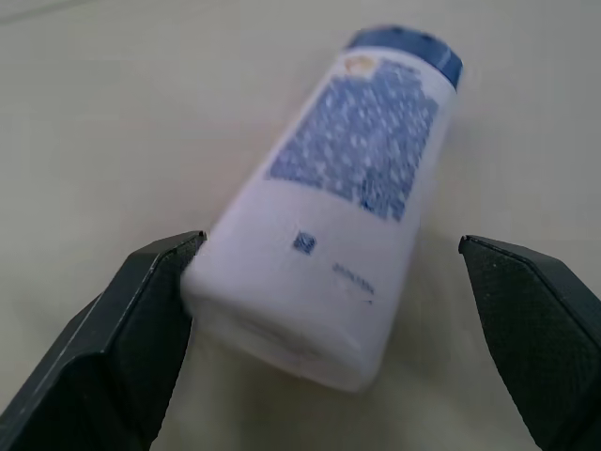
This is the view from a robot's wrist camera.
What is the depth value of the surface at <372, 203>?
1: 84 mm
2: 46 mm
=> 1
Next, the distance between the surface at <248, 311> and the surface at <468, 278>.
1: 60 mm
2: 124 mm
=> 1
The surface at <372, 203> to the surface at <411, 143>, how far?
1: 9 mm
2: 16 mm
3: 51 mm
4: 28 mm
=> 4
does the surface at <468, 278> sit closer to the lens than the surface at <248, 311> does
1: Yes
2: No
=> 2
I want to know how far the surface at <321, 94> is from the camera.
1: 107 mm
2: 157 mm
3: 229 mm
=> 1
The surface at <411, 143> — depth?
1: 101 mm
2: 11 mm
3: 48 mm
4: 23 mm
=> 1
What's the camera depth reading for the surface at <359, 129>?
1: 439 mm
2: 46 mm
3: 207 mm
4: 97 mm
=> 4
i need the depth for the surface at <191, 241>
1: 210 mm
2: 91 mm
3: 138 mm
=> 2
